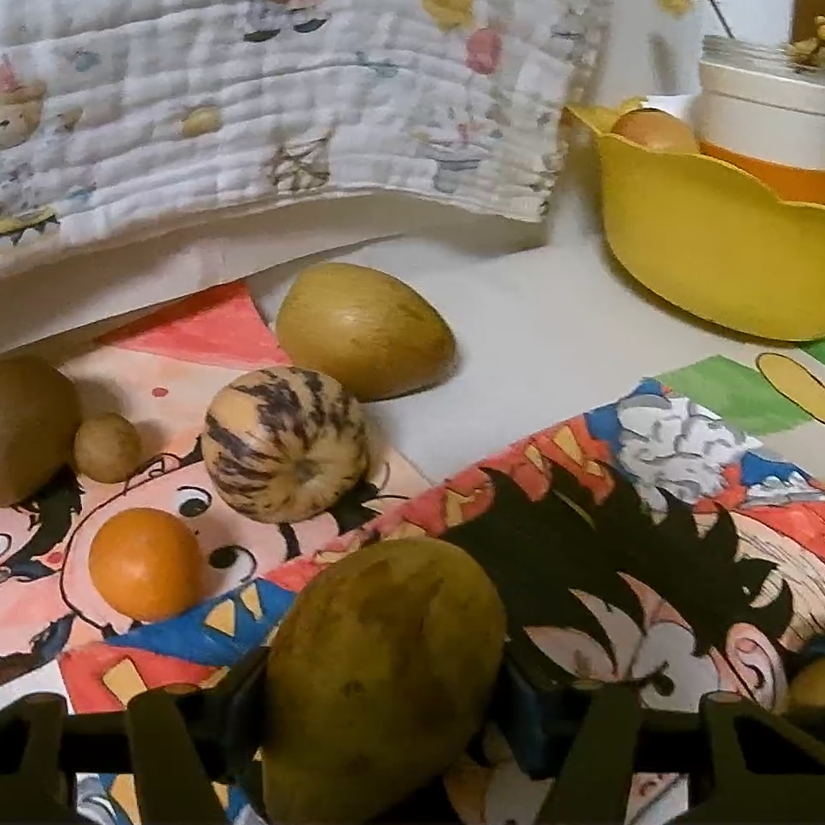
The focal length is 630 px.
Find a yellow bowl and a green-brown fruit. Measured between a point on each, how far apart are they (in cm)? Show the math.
Yellow bowl: pixel (758, 263), depth ~ 25.3 cm
Green-brown fruit: pixel (387, 652), depth ~ 11.9 cm
Gap in the image plane ~ 23.4 cm
Depth gap = 25.3 - 11.9 = 13.4 cm
Distance = sqrt(gap in the image plane**2 + depth gap**2) = sqrt(23.4**2 + 13.4**2) = 27.0 cm
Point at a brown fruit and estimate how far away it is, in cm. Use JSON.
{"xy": [8, 425], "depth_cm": 20.3}
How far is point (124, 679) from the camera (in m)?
0.165
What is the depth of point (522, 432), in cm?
24.9
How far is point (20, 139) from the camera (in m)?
0.173
